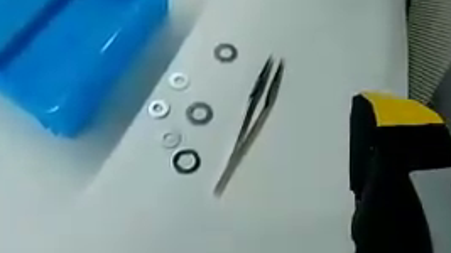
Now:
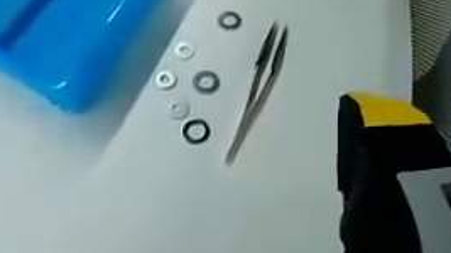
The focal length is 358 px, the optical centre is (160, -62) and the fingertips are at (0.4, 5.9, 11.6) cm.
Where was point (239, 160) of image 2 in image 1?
[228, 190]
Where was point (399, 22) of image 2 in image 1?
[397, 57]
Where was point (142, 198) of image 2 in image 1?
[130, 223]
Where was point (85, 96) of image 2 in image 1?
[77, 121]
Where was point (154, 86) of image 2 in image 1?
[147, 115]
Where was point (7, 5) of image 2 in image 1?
[5, 26]
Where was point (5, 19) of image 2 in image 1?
[2, 39]
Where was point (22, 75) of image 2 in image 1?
[16, 95]
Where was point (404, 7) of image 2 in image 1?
[402, 42]
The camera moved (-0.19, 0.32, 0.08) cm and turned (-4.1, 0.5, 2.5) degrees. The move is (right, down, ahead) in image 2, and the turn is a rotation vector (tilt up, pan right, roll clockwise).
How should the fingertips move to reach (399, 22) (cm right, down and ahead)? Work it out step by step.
In image 1: (397, 57)
Lens distortion: too large to triangulate
Depth ≈ 25.6 cm
Right of the camera ≈ 21.0 cm
Down from the camera ≈ 7.4 cm
From the fingertips = (right, down, depth) - fingertips = (21.0, 7.4, 25.6) - (0.4, 5.9, 11.6) = (20.6, 1.5, 14.0) cm
Between the fingers? no
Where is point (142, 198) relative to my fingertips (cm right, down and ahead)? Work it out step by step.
In image 1: (130, 223)
Lens distortion: too large to triangulate
Depth ≈ 17.7 cm
Right of the camera ≈ -1.1 cm
Down from the camera ≈ 16.0 cm
From the fingertips = (right, down, depth) - fingertips = (-1.1, 16.0, 17.7) - (0.4, 5.9, 11.6) = (-1.5, 10.1, 6.1) cm
Between the fingers? no
